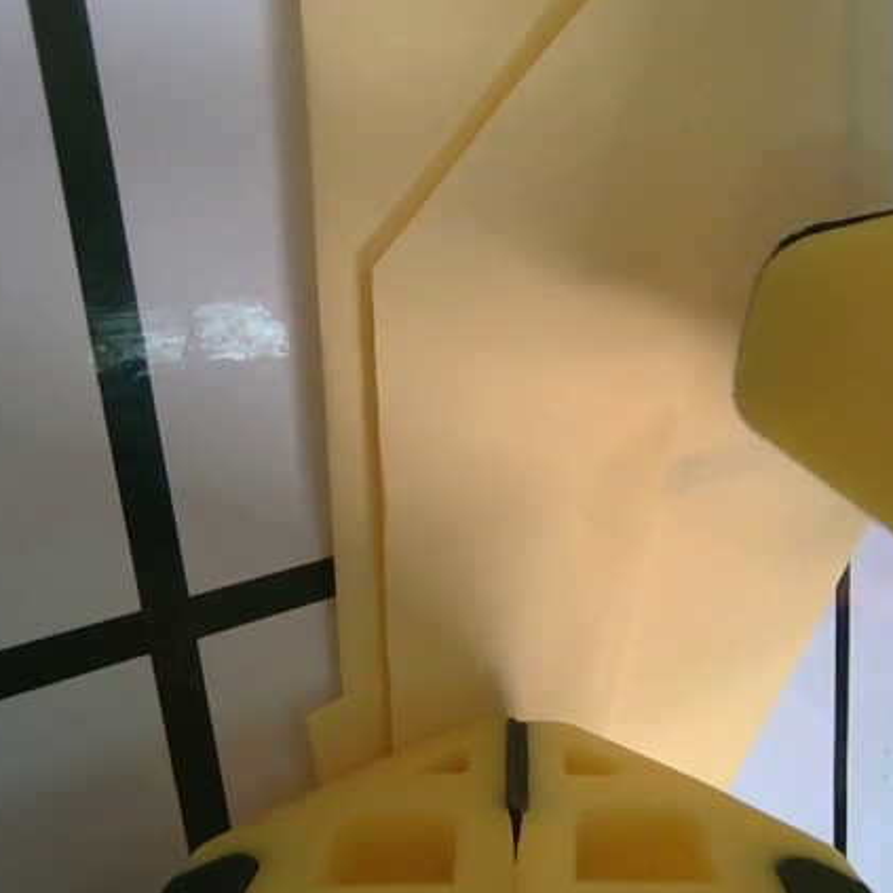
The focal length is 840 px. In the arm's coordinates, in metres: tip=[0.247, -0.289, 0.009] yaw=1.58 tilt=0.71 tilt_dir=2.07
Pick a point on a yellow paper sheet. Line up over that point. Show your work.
Yellow paper sheet: pixel (573, 543)
Going straight down, the gripper lands at: (501, 752)
Offset right in the image ≈ 0.009 m
Offset up in the image ≈ 0.024 m
Image right, in the arm's axes = (cos(yaw), sin(yaw)) = (cos(1.58), sin(1.58)) = (-0.009, 1.000)
Image up, in the arm's axes = (-sin(yaw), cos(yaw)) = (-1.000, -0.009)
Move = offset right · image right + offset up · image up = 0.009 · (-0.009, 1.000) + 0.024 · (-1.000, -0.009) = (-0.024, 0.009) m
Goal = tip + move = (0.247, -0.289) + (-0.024, 0.009) = (0.223, -0.280) m
Distance to move = √((-0.024)² + 0.009²) = 0.026 m
Lined up already (within 0.02 m)? 0.026 ≥ 0.02, so no
